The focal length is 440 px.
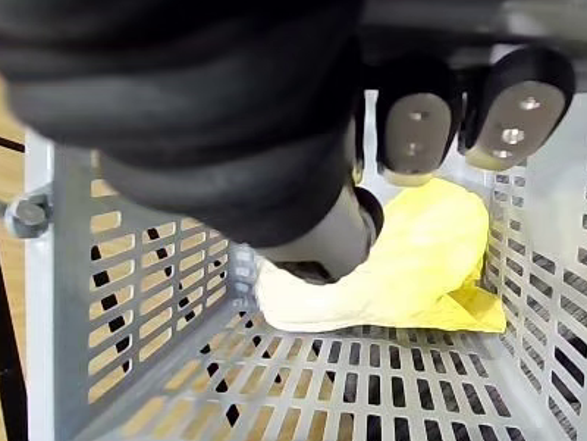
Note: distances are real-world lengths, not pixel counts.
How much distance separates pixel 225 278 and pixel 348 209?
32.0 centimetres

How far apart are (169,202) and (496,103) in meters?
0.059

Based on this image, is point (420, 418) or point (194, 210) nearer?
point (194, 210)

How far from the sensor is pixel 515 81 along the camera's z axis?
0.071 meters

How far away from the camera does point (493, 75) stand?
76mm

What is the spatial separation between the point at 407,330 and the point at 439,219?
0.093m

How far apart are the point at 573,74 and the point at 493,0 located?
22 mm

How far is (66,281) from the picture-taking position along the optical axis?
9.39 inches

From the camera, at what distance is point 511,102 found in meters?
0.076

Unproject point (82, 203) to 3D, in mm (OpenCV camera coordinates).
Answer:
(-108, -9, 242)

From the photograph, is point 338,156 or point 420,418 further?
point 420,418

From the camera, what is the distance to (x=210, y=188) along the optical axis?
6.3cm

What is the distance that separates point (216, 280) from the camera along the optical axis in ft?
1.272

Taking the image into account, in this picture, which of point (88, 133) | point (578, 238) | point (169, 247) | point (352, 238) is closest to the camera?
point (88, 133)

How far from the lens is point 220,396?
29.0 centimetres

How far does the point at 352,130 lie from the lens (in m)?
0.073

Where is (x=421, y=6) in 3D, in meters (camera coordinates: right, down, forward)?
(0.019, -0.032, 0.064)
